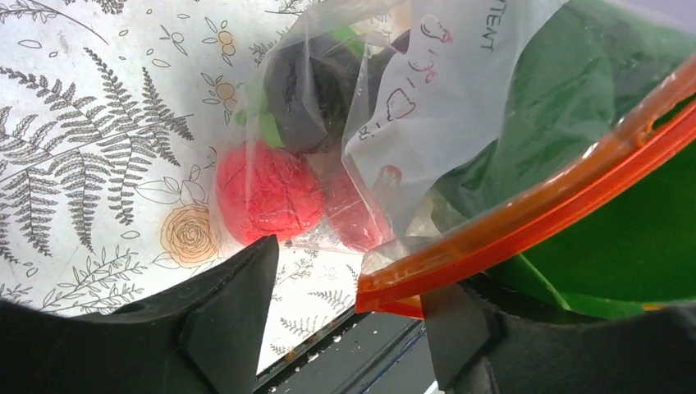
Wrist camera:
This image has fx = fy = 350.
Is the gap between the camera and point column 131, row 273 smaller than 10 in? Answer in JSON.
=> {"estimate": true}
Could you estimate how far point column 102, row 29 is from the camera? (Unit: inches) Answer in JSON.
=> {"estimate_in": 7.7}
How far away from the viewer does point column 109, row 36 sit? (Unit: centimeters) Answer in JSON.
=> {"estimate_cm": 19.9}
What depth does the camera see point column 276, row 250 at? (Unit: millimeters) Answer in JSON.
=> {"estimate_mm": 149}
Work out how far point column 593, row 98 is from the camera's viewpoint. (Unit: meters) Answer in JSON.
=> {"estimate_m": 0.082}
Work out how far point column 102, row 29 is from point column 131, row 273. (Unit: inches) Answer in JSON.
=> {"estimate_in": 5.5}
